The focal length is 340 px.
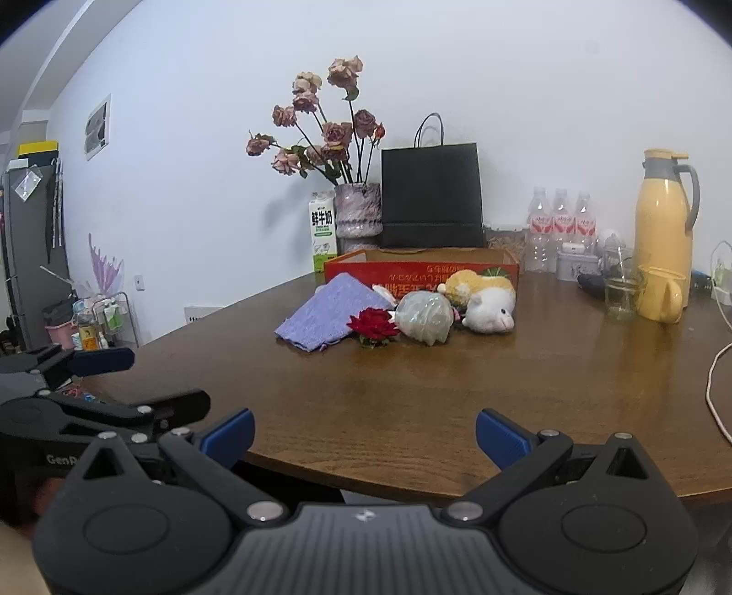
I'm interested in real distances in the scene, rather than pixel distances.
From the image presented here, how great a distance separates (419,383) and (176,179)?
4.656 feet

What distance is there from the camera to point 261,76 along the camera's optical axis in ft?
3.017

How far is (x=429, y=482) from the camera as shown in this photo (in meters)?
0.192

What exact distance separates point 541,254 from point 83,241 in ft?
8.444

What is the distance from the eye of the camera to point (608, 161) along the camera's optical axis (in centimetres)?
65.1

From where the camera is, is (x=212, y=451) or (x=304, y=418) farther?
(x=304, y=418)

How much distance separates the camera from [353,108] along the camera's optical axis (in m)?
0.857

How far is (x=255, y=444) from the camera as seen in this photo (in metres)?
0.237

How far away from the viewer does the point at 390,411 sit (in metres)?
0.272

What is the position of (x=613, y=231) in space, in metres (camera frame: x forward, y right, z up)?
(0.683, 0.637, 0.257)

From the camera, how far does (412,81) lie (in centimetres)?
77.1

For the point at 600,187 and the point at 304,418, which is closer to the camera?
the point at 304,418

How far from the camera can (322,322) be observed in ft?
1.440

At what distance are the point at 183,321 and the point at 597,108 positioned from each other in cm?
177.9

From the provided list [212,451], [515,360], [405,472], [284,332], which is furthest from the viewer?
[284,332]

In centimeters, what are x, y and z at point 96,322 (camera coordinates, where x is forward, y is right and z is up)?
(140.0, -144.5, 4.2)

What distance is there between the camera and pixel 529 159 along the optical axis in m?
0.742

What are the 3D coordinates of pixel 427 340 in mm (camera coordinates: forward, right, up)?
(383, 69, -11)

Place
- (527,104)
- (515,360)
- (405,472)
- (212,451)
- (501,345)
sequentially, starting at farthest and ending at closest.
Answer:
(527,104), (501,345), (515,360), (405,472), (212,451)

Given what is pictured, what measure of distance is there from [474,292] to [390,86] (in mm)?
744

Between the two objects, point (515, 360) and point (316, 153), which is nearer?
point (515, 360)

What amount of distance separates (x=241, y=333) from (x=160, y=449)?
429 mm

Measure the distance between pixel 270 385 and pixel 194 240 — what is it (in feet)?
3.917
